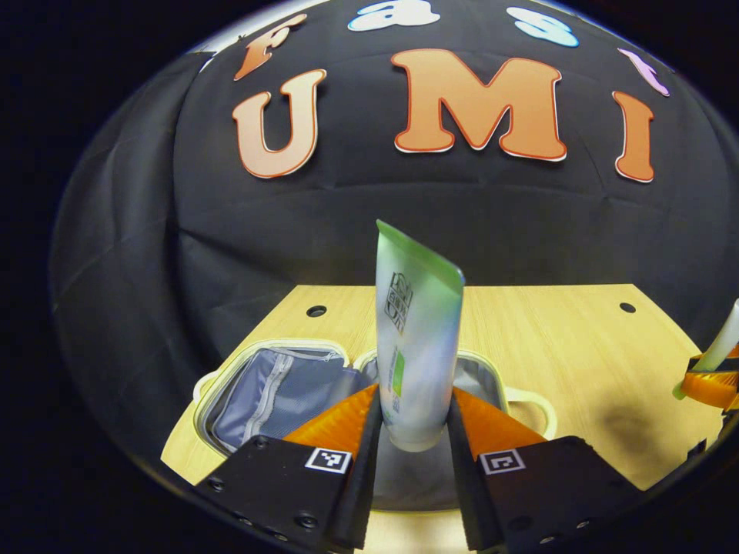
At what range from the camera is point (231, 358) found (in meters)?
0.413

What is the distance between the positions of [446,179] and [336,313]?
443mm

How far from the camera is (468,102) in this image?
35.2 cm

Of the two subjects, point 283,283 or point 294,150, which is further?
point 283,283

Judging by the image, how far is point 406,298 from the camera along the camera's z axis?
8.7 centimetres

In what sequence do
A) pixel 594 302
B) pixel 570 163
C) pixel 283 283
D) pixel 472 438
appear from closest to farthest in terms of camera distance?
pixel 472 438, pixel 570 163, pixel 594 302, pixel 283 283

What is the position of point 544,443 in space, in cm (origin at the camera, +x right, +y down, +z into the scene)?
(6.0, 7.1, 5.1)

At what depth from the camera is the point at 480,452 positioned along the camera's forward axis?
6.2cm

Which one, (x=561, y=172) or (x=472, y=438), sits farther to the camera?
(x=561, y=172)

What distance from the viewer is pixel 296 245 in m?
0.677

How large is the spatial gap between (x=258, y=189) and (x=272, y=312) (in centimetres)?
38.1

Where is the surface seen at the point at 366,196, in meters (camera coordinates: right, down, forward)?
(-0.012, -0.213, 0.546)

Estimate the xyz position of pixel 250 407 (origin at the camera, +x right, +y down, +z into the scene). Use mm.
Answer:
(-188, 212, 283)

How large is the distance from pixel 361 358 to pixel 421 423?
26.4 cm

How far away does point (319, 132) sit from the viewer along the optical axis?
477 mm

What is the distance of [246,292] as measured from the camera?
2.540 feet

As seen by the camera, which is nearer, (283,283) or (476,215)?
(476,215)

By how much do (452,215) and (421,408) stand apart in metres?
0.515

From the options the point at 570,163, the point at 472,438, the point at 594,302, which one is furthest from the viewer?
the point at 594,302

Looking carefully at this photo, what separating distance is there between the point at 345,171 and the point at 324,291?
38.0 centimetres

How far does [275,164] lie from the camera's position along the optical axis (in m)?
0.546

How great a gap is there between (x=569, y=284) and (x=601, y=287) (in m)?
0.126

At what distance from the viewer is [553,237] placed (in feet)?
1.558
